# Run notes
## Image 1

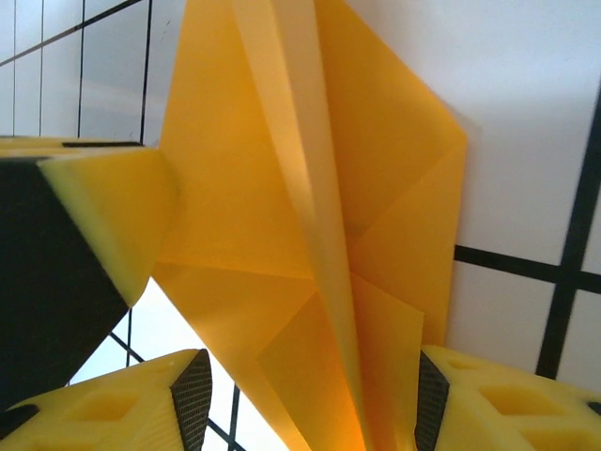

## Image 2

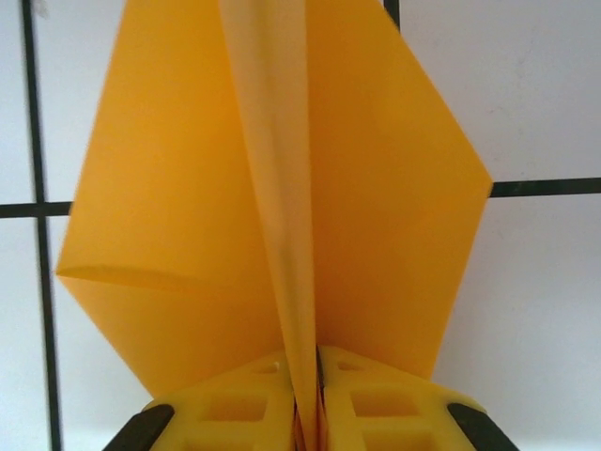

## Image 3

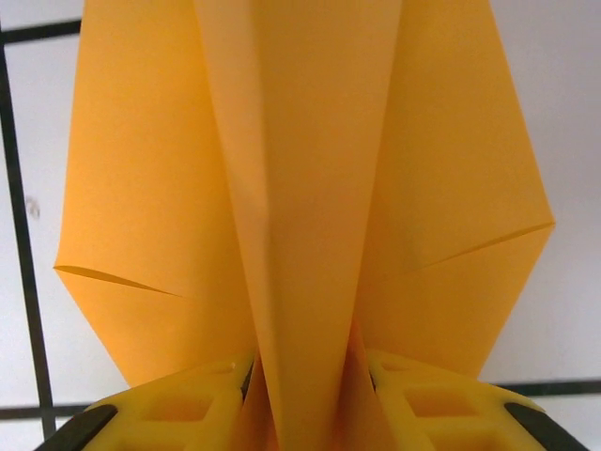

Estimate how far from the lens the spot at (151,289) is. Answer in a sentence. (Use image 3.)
The spot at (151,289) sits about 3.7 inches away.

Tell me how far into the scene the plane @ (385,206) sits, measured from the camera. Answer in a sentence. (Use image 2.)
I'd estimate 3.7 inches.

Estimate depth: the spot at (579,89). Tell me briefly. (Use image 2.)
3.6 inches, roughly.

